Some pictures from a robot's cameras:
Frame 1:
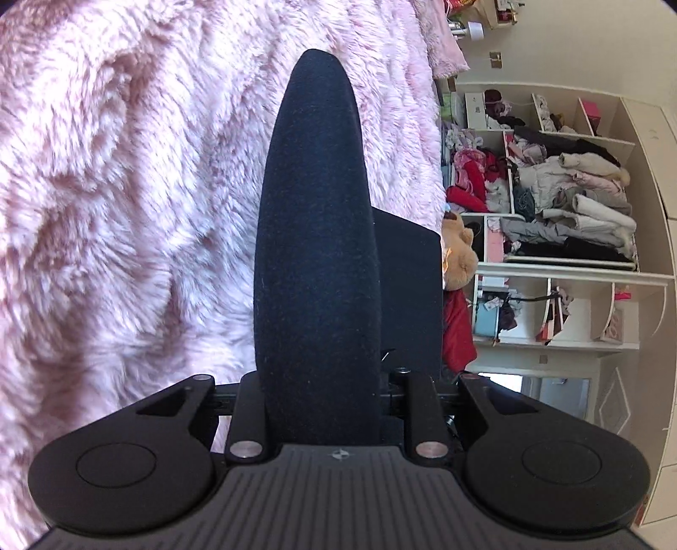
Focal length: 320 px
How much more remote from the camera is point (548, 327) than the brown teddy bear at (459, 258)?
3.7 feet
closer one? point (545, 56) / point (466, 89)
point (545, 56)
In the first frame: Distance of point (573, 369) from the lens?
7.0 feet
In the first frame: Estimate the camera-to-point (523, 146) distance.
6.7 feet
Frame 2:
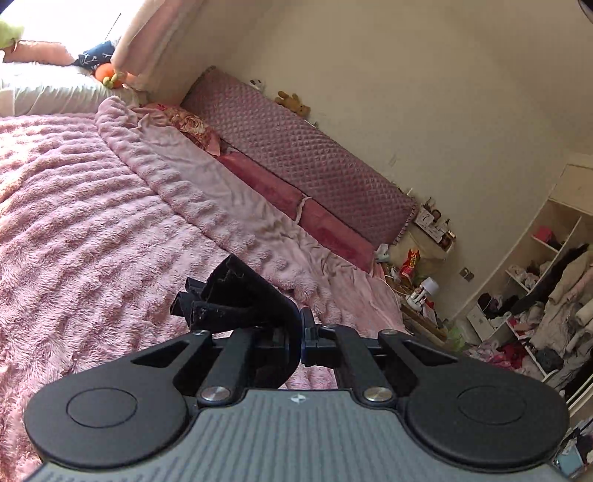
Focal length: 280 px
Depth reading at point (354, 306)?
3.4 feet
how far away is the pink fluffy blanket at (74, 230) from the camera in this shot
1.6 feet
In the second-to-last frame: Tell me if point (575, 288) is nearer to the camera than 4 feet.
nope
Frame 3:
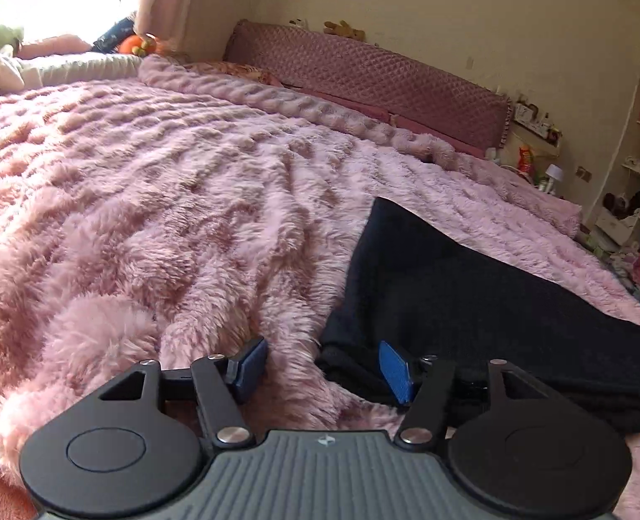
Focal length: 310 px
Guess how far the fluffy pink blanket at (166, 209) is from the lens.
0.8 feet
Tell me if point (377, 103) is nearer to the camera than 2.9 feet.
nope
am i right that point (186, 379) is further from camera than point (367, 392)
nope
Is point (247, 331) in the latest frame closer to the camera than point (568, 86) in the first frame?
yep
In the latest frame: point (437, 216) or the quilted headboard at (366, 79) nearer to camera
point (437, 216)
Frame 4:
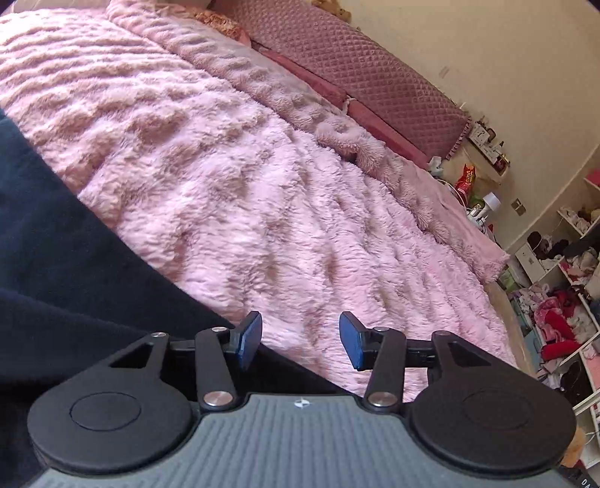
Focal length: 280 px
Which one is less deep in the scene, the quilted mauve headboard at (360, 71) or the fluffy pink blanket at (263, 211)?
the fluffy pink blanket
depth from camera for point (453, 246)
2.3 feet
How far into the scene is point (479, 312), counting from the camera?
1.6 feet
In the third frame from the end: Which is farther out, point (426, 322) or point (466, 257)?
point (466, 257)
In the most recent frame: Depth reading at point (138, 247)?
0.6 feet
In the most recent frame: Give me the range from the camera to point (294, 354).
0.6 feet
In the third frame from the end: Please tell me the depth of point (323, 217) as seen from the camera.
6.3 feet
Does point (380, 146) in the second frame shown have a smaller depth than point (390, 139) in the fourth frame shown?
nope
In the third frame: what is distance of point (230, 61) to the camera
6.3 feet
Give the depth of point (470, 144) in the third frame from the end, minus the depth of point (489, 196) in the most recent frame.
2.4 feet
